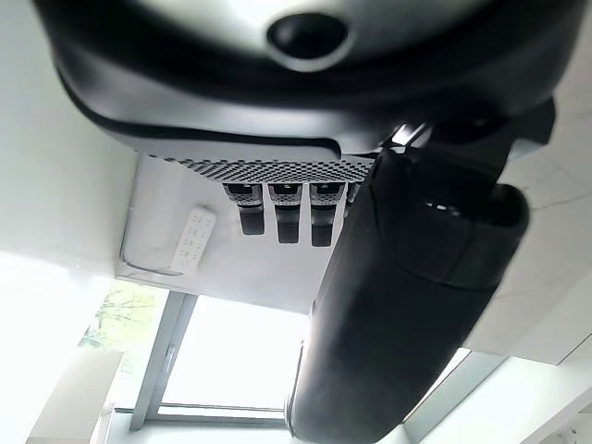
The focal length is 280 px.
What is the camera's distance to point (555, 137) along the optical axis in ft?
2.65

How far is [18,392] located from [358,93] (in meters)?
0.58

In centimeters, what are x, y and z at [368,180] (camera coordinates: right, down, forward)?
(1.3, -1.1, 6.0)

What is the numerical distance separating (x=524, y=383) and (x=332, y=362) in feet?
5.83

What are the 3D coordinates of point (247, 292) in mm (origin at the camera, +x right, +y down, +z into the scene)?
(-191, 185, 877)

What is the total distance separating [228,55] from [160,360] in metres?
1.40

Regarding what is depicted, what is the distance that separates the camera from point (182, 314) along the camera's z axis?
1116 millimetres

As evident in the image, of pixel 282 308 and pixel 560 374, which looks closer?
pixel 282 308

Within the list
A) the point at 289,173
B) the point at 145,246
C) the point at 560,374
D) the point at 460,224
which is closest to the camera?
the point at 460,224

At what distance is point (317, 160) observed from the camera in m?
0.07

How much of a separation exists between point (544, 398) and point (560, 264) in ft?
2.19

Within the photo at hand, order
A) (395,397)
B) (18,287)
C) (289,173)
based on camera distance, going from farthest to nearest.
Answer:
(18,287), (289,173), (395,397)

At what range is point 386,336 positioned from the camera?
0.07 metres

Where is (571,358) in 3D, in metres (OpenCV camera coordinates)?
(1.163, 0.552, 1.227)

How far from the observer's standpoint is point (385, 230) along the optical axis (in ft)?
0.19

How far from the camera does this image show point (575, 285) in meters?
1.11

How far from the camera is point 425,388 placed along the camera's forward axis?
0.07 m

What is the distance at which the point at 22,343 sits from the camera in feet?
1.17

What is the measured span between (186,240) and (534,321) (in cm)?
140.8

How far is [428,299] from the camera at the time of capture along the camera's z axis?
0.06m

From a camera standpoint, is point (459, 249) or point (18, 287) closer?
point (459, 249)

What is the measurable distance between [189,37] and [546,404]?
5.887 ft
